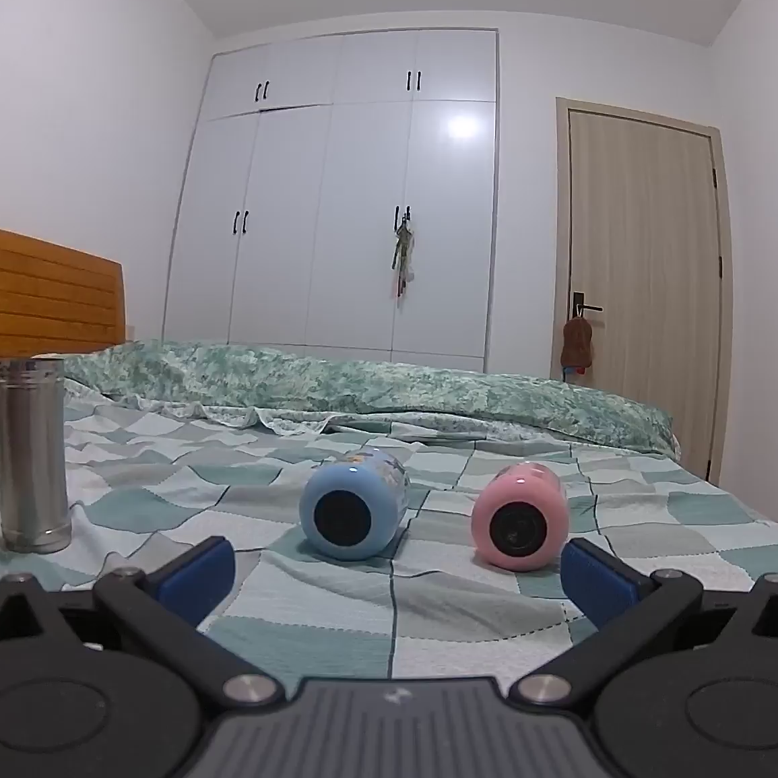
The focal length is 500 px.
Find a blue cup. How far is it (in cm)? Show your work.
Pixel: (351, 502)
Edges: (308, 482), (399, 522)
Apparent size = √((399 - 308)² + (522 - 482)²) = 99 px
Real size ≈ 8.0 cm
Distance from the camera = focal length · real size / apparent size = 500 · 8.0 / 99 = 40.4 cm
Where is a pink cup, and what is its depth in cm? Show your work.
Pixel: (520, 516)
Edges: (471, 516), (568, 516)
Apparent size = 568 - 471 = 97 px
Real size ≈ 8.0 cm
Distance from the camera = focal length · real size / apparent size = 500 · 8.0 / 97 = 41.2 cm
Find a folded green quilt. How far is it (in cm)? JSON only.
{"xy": [372, 388], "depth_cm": 118.6}
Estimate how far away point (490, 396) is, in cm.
113.0
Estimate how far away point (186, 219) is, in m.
2.522
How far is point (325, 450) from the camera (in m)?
0.844
